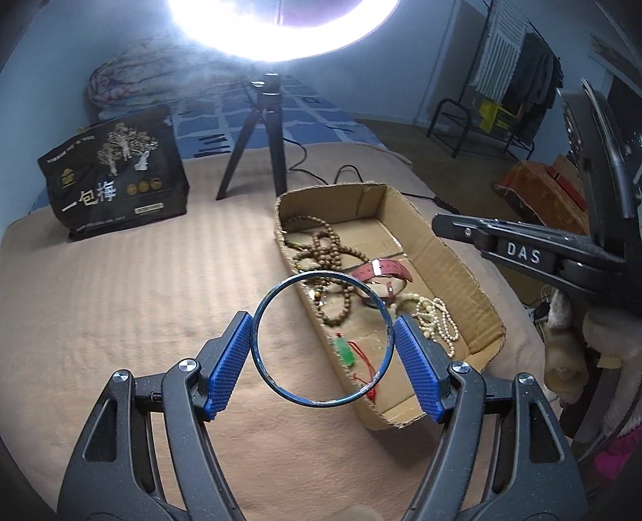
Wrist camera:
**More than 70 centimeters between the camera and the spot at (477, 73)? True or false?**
True

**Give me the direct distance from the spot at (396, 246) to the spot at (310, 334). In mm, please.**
About 174 millimeters

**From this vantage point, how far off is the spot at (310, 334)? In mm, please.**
About 241 millimeters

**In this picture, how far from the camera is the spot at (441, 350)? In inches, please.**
About 3.3 inches

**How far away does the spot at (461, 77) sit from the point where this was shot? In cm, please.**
About 152.1 centimeters

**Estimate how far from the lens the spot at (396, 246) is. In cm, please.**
About 33.4 centimeters

